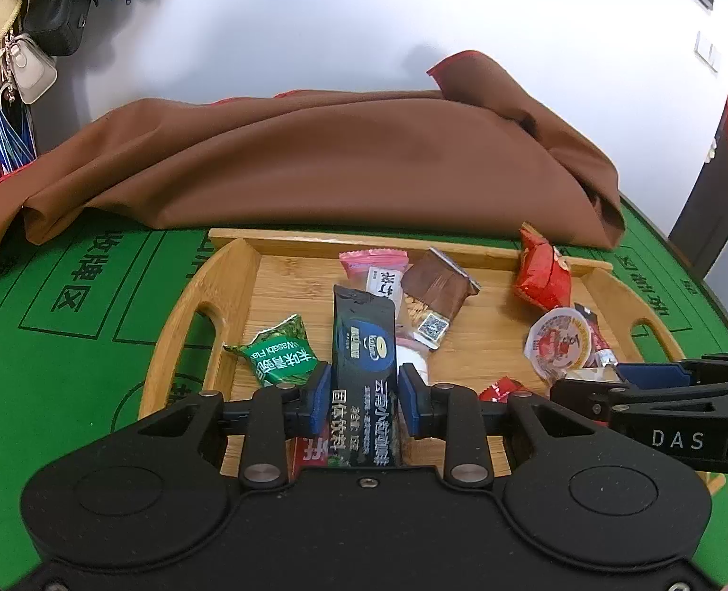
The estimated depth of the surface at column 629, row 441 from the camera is 0.058 meters.
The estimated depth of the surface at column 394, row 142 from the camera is 0.337 meters.
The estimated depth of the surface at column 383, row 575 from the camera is 0.038 meters.
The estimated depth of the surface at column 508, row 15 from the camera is 0.569 meters.
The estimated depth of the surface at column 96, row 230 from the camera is 0.281 meters.
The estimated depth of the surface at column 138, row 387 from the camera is 0.181 meters.
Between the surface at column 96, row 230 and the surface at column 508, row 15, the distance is 0.882 meters.
